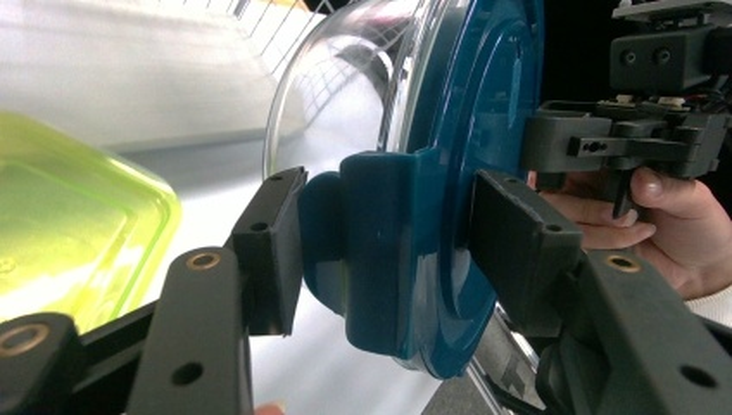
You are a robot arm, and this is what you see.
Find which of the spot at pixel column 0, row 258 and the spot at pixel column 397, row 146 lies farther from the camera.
the spot at pixel column 0, row 258
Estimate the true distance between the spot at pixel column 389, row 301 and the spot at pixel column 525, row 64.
0.119 m
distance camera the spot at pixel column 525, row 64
0.155 m
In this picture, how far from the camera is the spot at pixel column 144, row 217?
0.260 m
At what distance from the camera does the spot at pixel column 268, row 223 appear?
0.079 m
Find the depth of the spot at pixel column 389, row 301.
0.096 m
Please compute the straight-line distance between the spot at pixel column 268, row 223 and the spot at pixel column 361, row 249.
0.026 m
